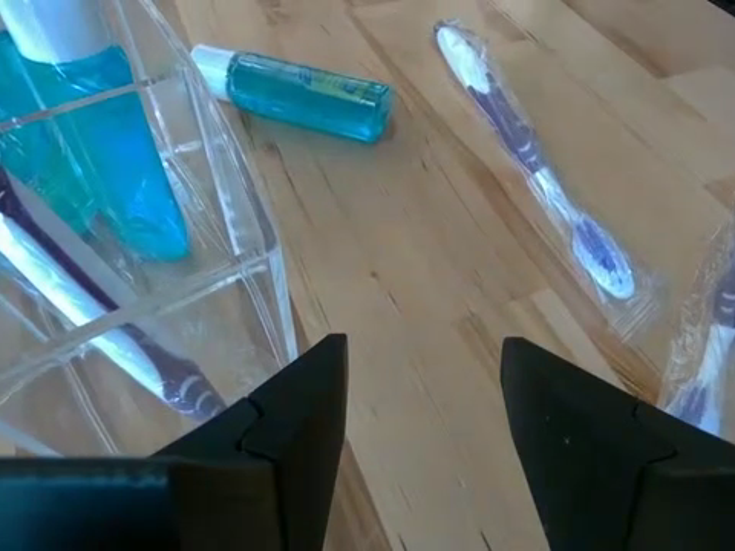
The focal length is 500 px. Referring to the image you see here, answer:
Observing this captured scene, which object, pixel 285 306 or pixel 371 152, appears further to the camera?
pixel 371 152

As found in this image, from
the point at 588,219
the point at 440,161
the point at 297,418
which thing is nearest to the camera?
the point at 297,418

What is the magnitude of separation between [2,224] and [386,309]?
110mm

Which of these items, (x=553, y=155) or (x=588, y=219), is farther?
(x=553, y=155)

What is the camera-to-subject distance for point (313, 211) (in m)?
0.197

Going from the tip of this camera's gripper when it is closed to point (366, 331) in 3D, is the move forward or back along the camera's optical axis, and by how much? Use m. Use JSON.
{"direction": "forward", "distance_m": 0.058}

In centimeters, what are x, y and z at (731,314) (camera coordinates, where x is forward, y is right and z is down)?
(17.2, 13.0, 1.4)

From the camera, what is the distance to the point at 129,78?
133 millimetres

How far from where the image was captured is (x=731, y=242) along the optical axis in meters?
0.193

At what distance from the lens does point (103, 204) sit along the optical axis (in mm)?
154

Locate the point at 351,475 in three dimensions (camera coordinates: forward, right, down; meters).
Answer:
(0.139, -0.004, 0.056)

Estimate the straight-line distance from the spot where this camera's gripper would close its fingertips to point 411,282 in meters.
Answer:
0.072

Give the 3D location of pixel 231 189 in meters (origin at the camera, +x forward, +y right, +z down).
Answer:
(0.203, -0.055, -0.035)

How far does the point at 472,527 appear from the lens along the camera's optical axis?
13.2 centimetres

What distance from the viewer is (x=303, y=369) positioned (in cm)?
8.6

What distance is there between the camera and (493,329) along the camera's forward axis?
0.552ft

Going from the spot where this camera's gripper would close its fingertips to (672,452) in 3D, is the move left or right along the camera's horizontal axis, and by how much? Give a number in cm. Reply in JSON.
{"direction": "right", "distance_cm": 2.4}

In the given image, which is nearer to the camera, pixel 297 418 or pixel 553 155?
pixel 297 418

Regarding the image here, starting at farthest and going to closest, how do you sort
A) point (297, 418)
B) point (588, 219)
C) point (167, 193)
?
point (588, 219) → point (167, 193) → point (297, 418)

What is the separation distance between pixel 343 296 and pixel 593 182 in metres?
0.123

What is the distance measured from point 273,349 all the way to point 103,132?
0.080 m

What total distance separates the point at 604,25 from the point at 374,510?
0.301m

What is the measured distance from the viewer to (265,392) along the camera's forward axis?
0.077 metres

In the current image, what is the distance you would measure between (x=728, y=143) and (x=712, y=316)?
0.361 feet

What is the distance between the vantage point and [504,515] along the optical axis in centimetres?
13.4

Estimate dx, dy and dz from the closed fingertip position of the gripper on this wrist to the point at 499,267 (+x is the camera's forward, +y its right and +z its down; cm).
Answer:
(7.6, 3.7, -2.3)

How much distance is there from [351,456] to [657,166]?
0.616ft
